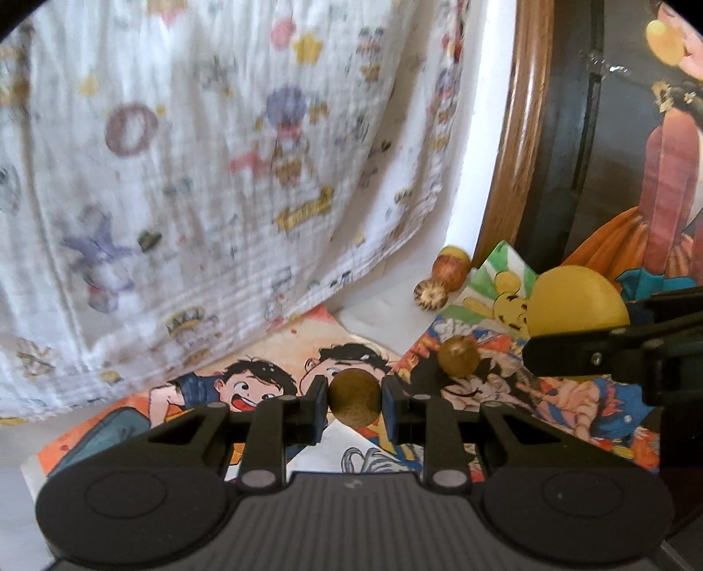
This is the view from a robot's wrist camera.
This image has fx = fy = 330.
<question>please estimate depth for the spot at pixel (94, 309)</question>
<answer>170 mm</answer>
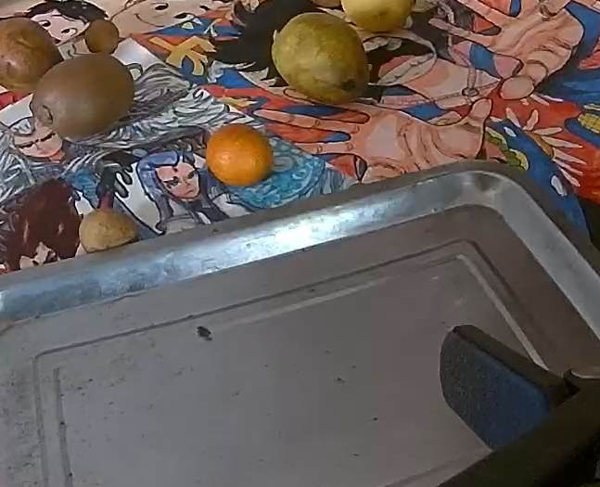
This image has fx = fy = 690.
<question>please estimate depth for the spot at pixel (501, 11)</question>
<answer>497 mm</answer>
